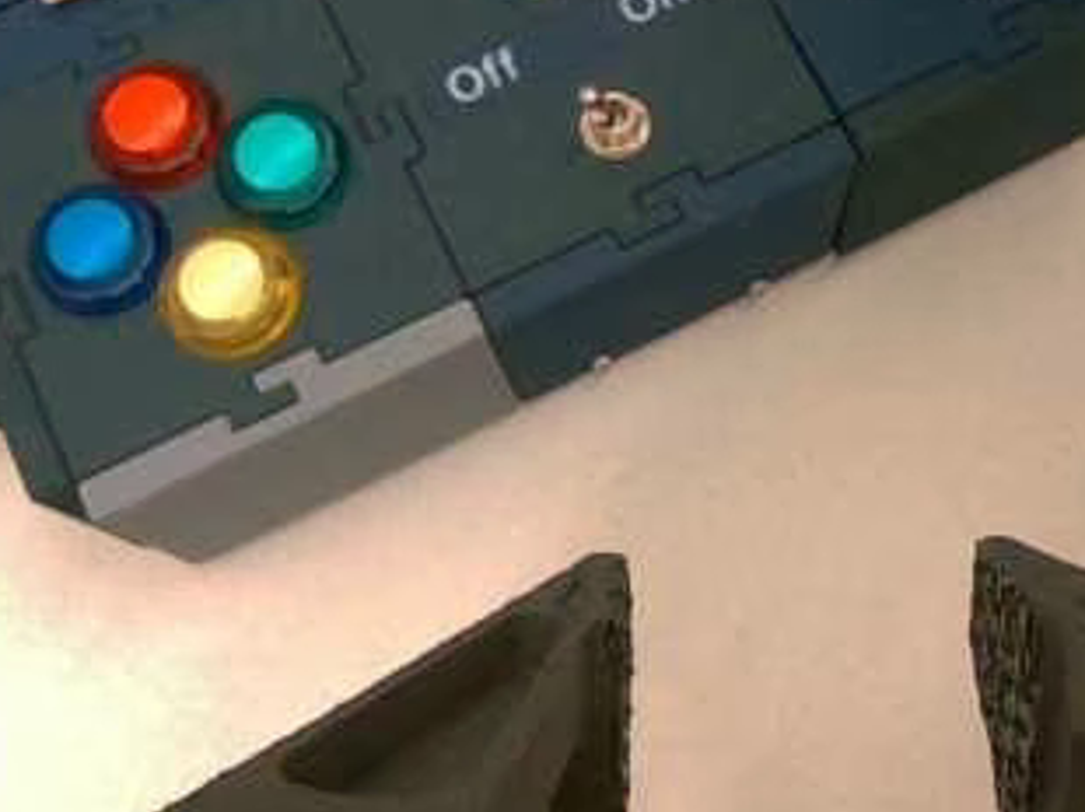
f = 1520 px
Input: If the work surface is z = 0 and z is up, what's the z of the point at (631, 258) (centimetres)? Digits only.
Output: 8.6
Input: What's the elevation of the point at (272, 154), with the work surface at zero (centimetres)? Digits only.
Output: 9.6
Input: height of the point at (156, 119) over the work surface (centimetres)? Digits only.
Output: 9.6
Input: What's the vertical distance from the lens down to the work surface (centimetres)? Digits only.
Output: 43.2
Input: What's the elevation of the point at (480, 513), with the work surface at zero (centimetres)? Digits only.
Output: 0.0
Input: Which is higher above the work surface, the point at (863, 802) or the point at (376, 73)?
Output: point at (376, 73)
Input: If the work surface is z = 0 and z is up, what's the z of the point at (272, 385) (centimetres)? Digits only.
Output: 8.7
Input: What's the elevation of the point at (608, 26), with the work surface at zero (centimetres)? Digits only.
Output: 8.7
